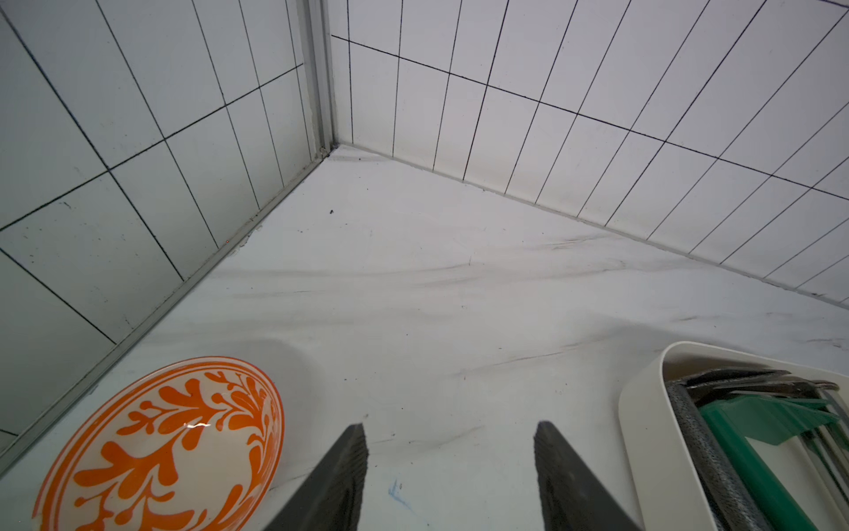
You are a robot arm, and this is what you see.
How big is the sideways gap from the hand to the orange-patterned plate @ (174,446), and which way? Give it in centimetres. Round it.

left by 18 centimetres

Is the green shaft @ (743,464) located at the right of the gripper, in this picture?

yep

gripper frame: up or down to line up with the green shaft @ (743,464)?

down

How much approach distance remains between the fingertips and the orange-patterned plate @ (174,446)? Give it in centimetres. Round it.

roughly 7 centimetres

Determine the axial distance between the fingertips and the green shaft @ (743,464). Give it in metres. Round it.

roughly 0.08 metres

